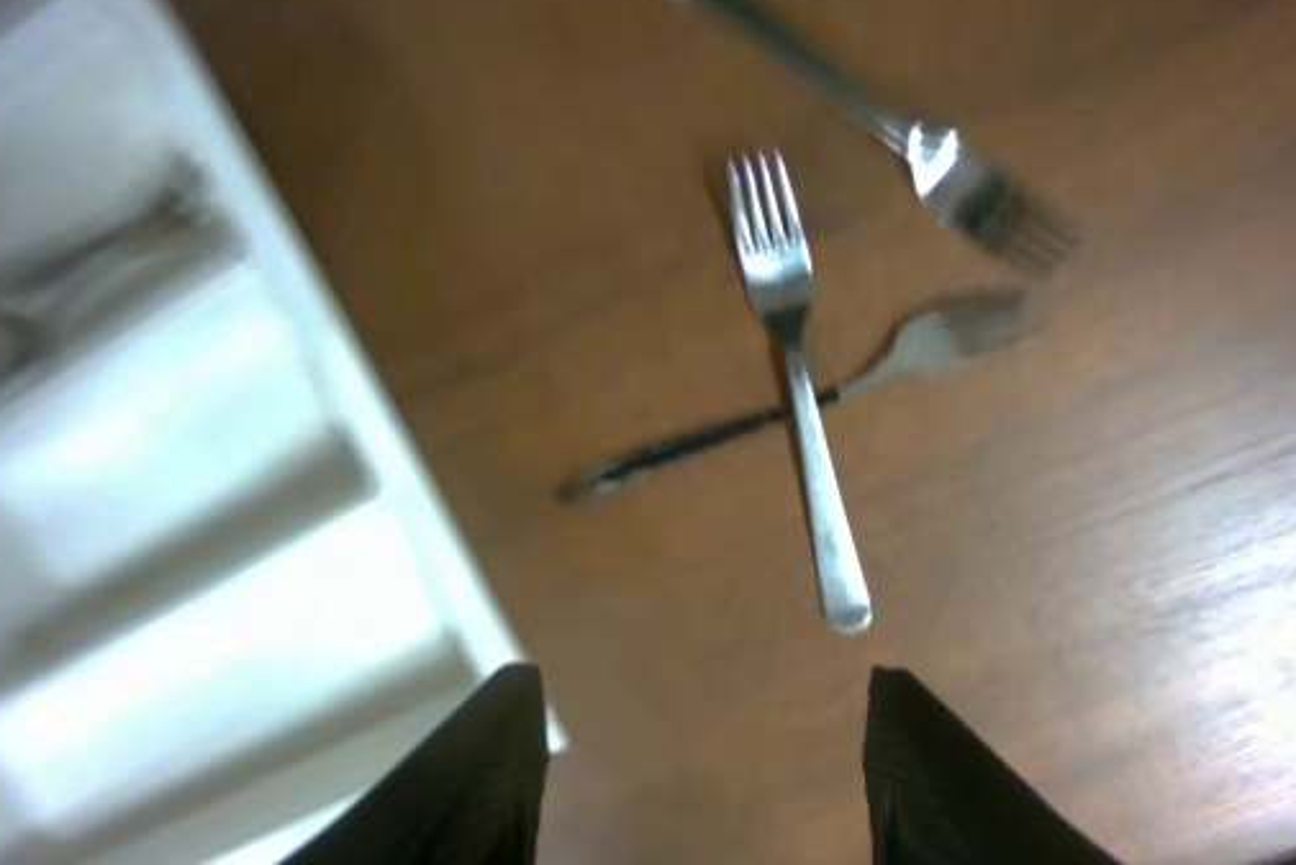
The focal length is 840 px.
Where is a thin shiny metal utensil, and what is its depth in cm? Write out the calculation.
Pixel: (768, 234)
Edges: (750, 154), (860, 629)
Size in the image = sqrt((860 - 750)^2 + (629 - 154)^2) = 488 px
True size ≈ 19.5 cm
Depth = focal length * true size / size in the image = 840 * 19.5 / 488 = 33.6 cm
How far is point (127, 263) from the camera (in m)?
0.355
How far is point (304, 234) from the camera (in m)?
0.348
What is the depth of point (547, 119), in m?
0.329
